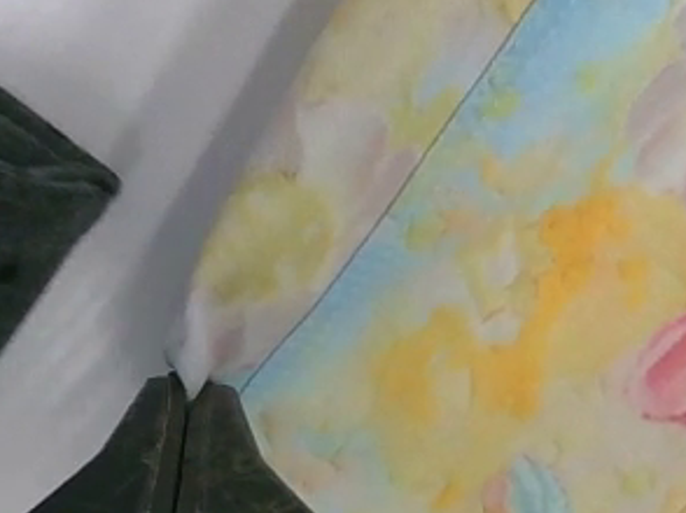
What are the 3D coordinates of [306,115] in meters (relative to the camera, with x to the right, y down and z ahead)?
(-0.006, -0.023, 0.149)

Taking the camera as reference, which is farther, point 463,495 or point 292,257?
point 463,495

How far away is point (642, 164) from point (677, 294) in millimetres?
27

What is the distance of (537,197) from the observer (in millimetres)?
166

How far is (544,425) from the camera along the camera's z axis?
179 mm

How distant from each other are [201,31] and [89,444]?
82 millimetres

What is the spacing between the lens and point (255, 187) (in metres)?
0.15

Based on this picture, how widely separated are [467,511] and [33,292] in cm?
9.3

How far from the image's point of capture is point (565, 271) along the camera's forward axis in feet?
0.56

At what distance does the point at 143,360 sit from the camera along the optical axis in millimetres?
172

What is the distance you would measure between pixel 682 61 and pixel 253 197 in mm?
78

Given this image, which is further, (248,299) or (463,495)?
(463,495)

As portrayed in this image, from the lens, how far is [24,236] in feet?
0.45

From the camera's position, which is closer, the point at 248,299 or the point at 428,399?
the point at 248,299

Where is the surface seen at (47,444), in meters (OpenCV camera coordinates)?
(-0.058, 0.037, 0.174)

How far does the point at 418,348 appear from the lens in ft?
0.55

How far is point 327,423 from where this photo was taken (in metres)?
0.17

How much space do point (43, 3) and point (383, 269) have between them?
7.4 cm

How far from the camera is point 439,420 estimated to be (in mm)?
172

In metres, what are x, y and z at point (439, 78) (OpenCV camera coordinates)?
(0.016, -0.029, 0.155)

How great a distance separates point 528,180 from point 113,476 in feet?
0.32
